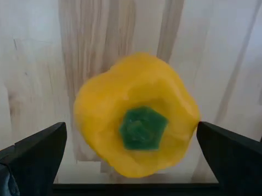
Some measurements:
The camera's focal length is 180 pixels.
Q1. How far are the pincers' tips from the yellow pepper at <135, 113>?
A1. 1 cm.

